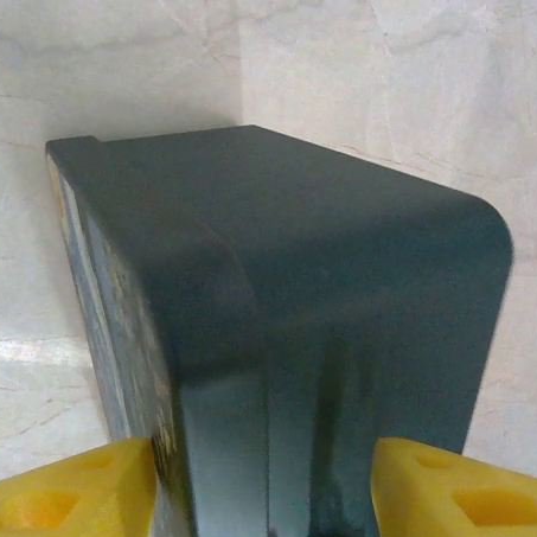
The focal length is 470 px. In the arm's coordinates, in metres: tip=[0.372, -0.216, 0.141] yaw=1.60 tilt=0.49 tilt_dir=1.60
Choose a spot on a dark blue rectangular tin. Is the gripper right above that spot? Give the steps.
Dark blue rectangular tin: pixel (304, 298)
Spot straight below the gripper: (265, 462)
Offset right in the image: about 0.003 m
Offset up in the image: about 0.039 m
Image right, in the arm's axes = (cos(yaw), sin(yaw)) = (cos(1.60), sin(1.60)) = (-0.029, 1.000)
Image up, in the arm's axes = (-sin(yaw), cos(yaw)) = (-1.000, -0.029)
Move = offset right * image right + offset up * image up = 0.003 * (-0.029, 1.000) + 0.039 * (-1.000, -0.029) = (-0.039, 0.002) m
Goal = tip + move = (0.372, -0.216) + (-0.039, 0.002) = (0.333, -0.214) m
Length of the move = sqrt((-0.039)^2 + 0.002^2) = 0.039 m
Lined up (within 0.02 m)? 0.039 >= 0.02, so no
